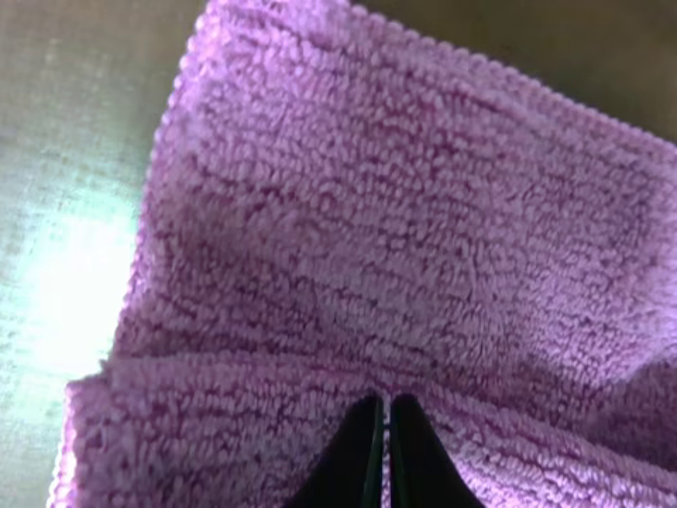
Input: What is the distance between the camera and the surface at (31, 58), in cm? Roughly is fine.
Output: ~7 centimeters
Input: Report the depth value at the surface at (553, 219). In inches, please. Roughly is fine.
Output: ~3 inches
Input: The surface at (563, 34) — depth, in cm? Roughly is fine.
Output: ~8 centimeters
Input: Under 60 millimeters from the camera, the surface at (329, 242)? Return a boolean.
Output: false
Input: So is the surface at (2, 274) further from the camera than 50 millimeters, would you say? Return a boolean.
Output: true
